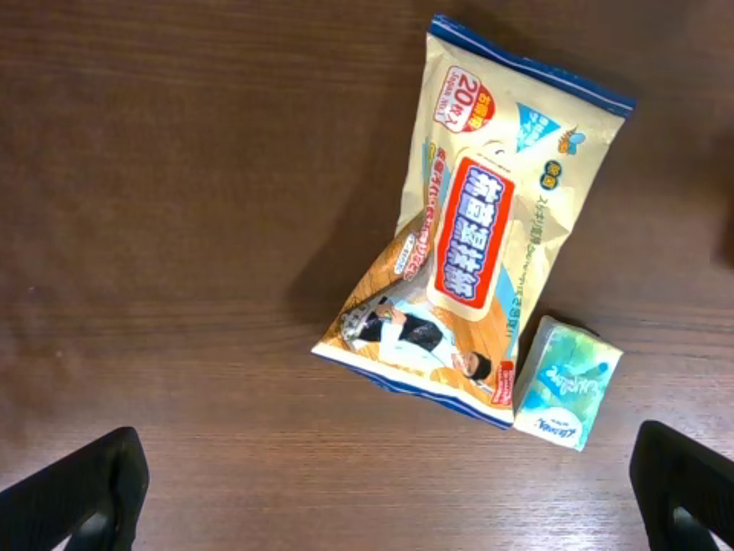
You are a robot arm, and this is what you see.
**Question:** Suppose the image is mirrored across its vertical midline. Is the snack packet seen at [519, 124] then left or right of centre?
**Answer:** left

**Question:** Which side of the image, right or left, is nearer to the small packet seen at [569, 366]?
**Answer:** right

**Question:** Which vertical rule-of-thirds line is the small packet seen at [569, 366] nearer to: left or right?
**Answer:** right

